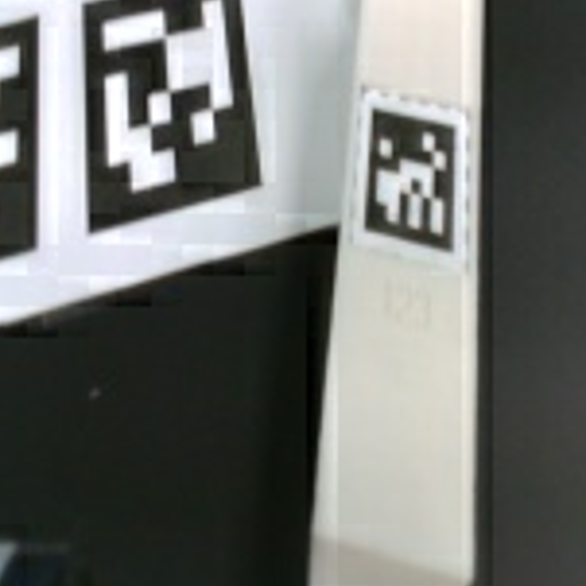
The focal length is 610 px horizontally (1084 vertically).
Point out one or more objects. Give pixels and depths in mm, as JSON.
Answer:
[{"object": "white leg block", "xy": [405, 269], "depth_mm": 132}, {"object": "marker board", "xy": [67, 75], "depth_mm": 184}]

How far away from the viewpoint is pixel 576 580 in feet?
0.466

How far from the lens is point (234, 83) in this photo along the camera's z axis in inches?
7.22

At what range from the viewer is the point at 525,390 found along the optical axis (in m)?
0.155

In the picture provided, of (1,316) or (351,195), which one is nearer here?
(351,195)

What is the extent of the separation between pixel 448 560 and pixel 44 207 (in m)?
0.120

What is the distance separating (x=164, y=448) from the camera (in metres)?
0.152

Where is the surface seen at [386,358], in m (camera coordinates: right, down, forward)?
(0.019, 0.008, 0.126)

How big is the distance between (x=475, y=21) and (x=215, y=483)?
91mm

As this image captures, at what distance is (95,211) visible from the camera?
171 millimetres

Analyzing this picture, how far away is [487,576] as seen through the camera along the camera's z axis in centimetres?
14.2

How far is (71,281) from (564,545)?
0.425 ft

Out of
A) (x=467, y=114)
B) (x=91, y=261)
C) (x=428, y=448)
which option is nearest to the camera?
(x=428, y=448)

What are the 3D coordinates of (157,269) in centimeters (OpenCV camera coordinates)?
(-3.6, -0.4, 16.6)

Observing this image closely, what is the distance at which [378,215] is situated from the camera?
13.6cm

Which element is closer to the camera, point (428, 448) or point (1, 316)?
point (428, 448)

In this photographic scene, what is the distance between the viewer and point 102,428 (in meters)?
0.153

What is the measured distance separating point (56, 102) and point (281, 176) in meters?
0.067
